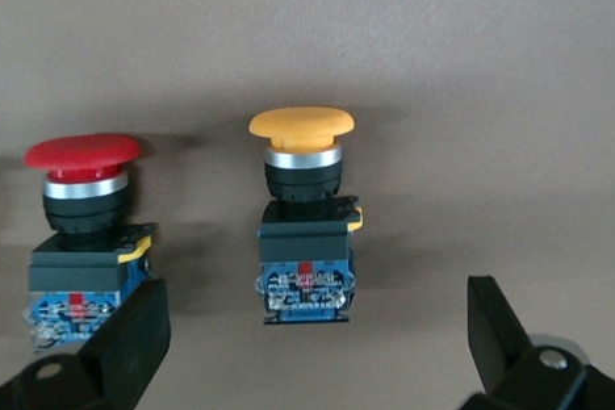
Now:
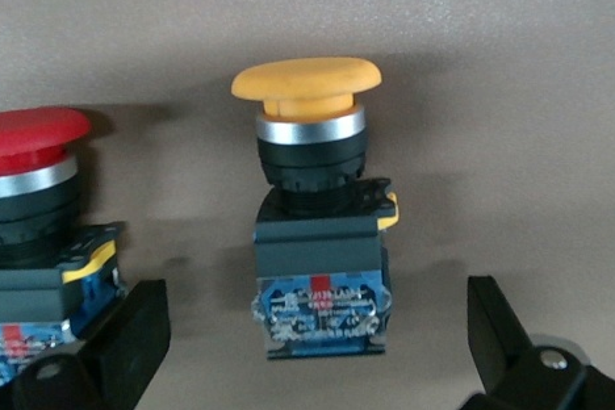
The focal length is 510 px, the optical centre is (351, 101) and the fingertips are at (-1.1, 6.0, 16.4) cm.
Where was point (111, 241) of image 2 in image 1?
[148, 235]
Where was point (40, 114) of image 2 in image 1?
[103, 140]
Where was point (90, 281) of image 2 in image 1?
[132, 265]
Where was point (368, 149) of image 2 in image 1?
[343, 172]
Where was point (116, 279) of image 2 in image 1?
[146, 266]
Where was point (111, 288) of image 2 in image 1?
[142, 273]
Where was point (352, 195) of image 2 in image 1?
[330, 206]
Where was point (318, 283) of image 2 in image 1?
[303, 268]
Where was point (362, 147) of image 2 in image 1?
[338, 173]
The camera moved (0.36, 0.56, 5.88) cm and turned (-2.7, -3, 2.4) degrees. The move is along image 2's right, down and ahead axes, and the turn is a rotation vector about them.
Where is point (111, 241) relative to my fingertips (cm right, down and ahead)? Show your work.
In image 1: (148, 235)
Lens distortion: small
With the camera's turn undone = (148, 235) rotated by (2.7, 3, -2.4) degrees = (185, 215)
Shift in x = 185 - 111 = 74 px
Pixels from centre = 185 - 351 = -166 px
Depth = (focal length * move right - pixels from centre * move ahead) / shift = (510 * 0.36 - (-166) * 5.88) / 74 = (183.6 - (-976.08)) / 74 = 1159.68 / 74 = 15.7 cm
Right of the camera = (x - centre x) * depth / focal length = (111 - 351) * 15.7 / 510 = -7.4 cm
Down from the camera = (y - centre y) * depth / focal length = (241 - 101) * 15.7 / 510 = 4.3 cm
From the fingertips = (right, down, depth) - fingertips = (-7.4, 4.3, 15.7) - (-1.1, 6.0, 16.4) = (-6.3, -1.7, -0.7) cm
Would the fingertips close on that exact spot? no
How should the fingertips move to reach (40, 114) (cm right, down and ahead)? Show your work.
In image 1: (103, 140)
Lens distortion: small
With the camera's turn undone = (103, 140) rotated by (2.7, 3, -2.4) degrees = (137, 125)
Shift in x = 137 - 40 = 97 px
Pixels from centre = 137 - 351 = -214 px
Depth = (focal length * move right - pixels from centre * move ahead) / shift = (510 * 0.36 - (-214) * 5.88) / 97 = (183.6 - (-1258.32)) / 97 = 1441.92 / 97 = 14.9 cm
Right of the camera = (x - centre x) * depth / focal length = (40 - 351) * 14.9 / 510 = -9.1 cm
Down from the camera = (y - centre y) * depth / focal length = (114 - 101) * 14.9 / 510 = 0.4 cm
From the fingertips = (right, down, depth) - fingertips = (-9.1, 0.4, 14.9) - (-1.1, 6.0, 16.4) = (-8.0, -5.6, -1.5) cm
Would the fingertips close on that exact spot? no
